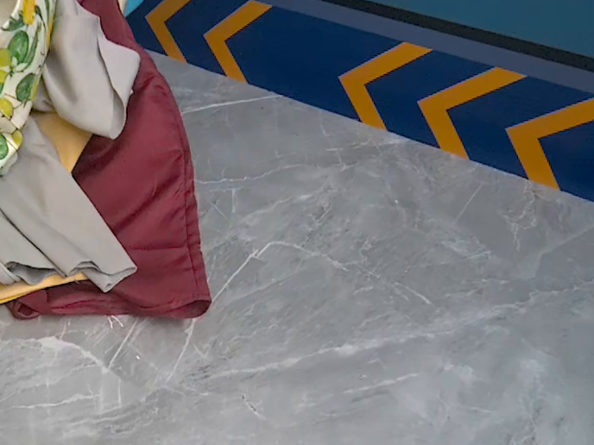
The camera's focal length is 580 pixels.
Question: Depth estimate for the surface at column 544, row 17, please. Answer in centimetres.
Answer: about 60.9 centimetres

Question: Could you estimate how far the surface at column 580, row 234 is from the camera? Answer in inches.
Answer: about 22.1 inches

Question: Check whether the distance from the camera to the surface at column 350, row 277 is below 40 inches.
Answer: yes

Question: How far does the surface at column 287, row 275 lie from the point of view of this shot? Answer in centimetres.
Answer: about 45.2 centimetres

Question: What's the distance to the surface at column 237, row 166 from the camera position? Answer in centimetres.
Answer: about 54.0 centimetres

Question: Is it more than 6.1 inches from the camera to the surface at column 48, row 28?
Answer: yes

